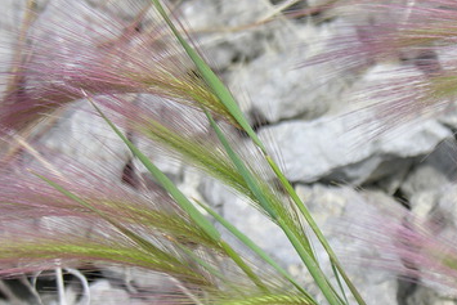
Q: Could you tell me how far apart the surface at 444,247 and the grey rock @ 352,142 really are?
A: 20.3 cm
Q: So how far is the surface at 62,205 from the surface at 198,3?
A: 25.9 cm
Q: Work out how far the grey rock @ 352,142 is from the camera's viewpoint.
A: 60.5 cm
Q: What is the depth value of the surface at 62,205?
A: 44.6 cm
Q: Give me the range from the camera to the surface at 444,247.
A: 40.6 cm
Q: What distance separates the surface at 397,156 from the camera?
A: 61.0 cm
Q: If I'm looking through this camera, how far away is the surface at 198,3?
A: 68.7 cm
